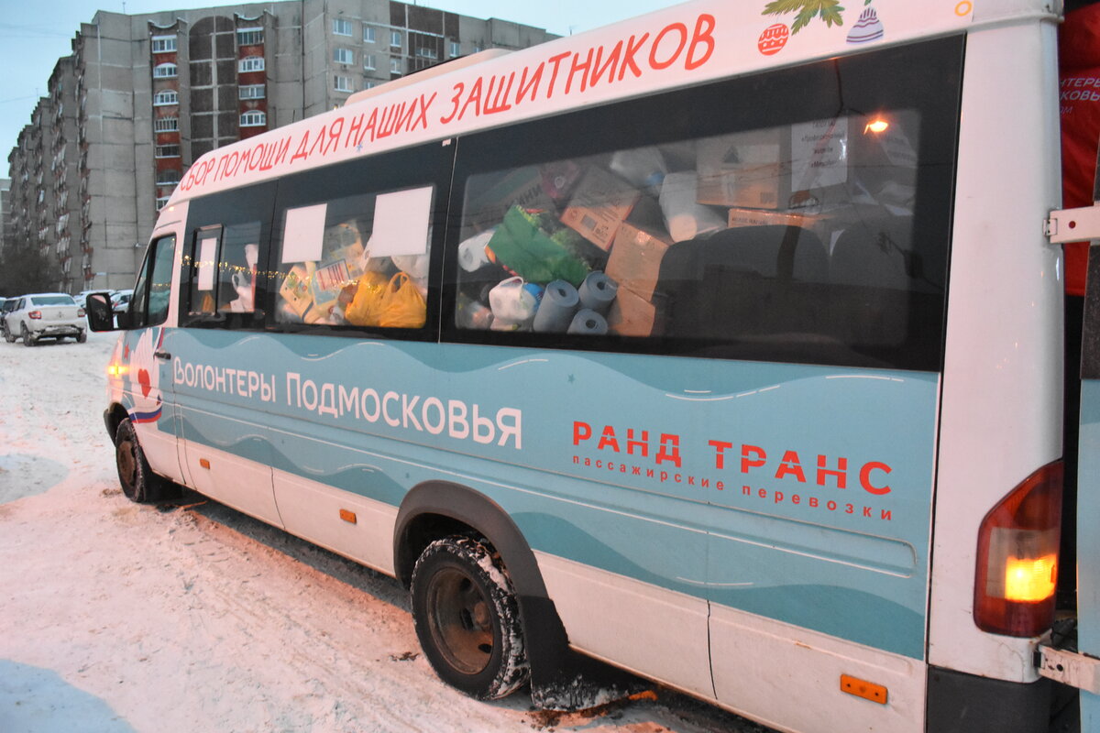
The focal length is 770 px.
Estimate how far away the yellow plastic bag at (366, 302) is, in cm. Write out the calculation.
Edge pixels: (372, 271), (360, 326)
Physical size ≈ 28.9 cm
Apparent size = √((372 − 360)² + (326 − 271)²) = 56 px
Distance from the camera = focal length × physical size ÷ apparent size = 770 × 28.9 ÷ 56 = 397.4 cm
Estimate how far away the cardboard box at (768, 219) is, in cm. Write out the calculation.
Edge pixels: (728, 218), (819, 218)
Physical size ≈ 28.7 cm
Apparent size = 819 − 728 = 91 px
Distance from the camera = focal length × physical size ÷ apparent size = 770 × 28.7 ÷ 91 = 242.8 cm
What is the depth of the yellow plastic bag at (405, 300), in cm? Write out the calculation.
Edge pixels: (402, 271), (402, 328)
Physical size ≈ 27.4 cm
Apparent size = 328 − 271 = 57 px
Distance from the camera = focal length × physical size ÷ apparent size = 770 × 27.4 ÷ 57 = 370.1 cm
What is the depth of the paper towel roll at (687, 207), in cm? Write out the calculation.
Edge pixels: (671, 173), (693, 238)
Physical size ≈ 23.7 cm
Apparent size = √((693 − 671)² + (238 − 173)²) = 69 px
Distance from the camera = focal length × physical size ÷ apparent size = 770 × 23.7 ÷ 69 = 264.5 cm
